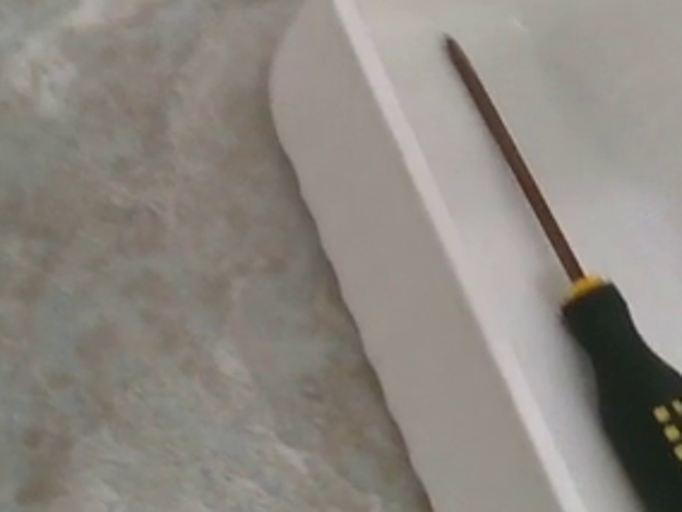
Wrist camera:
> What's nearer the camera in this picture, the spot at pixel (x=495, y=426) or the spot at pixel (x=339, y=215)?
spot at pixel (x=495, y=426)
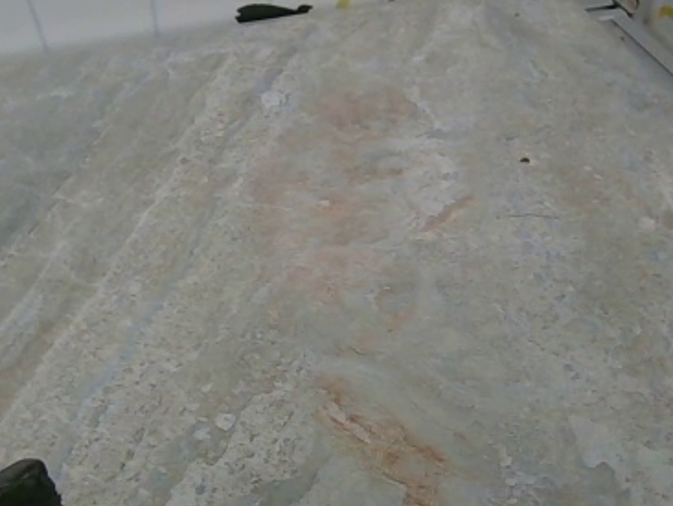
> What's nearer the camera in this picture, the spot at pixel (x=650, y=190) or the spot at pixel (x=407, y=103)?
spot at pixel (x=650, y=190)
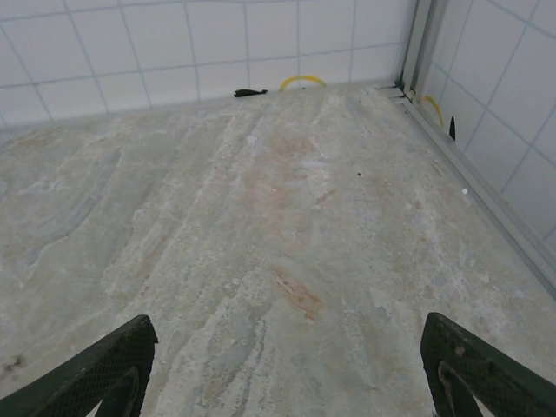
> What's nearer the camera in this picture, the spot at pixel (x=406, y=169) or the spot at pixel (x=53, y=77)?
spot at pixel (x=406, y=169)
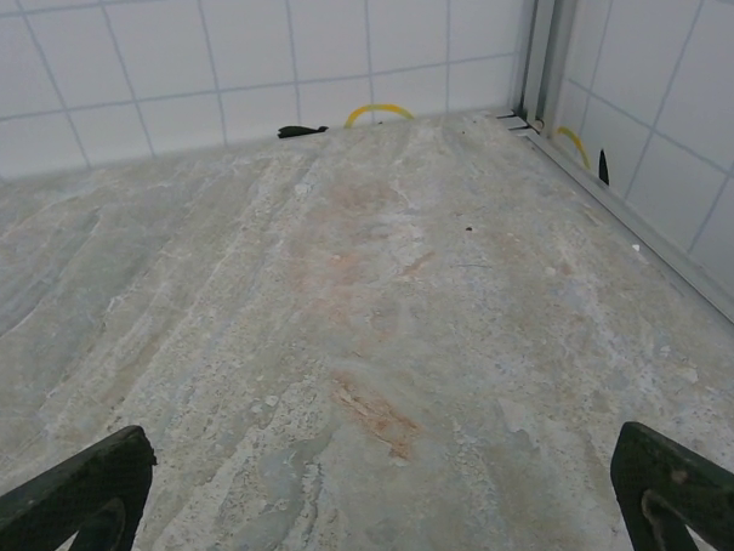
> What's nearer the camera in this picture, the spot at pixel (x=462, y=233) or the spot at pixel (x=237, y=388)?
spot at pixel (x=237, y=388)
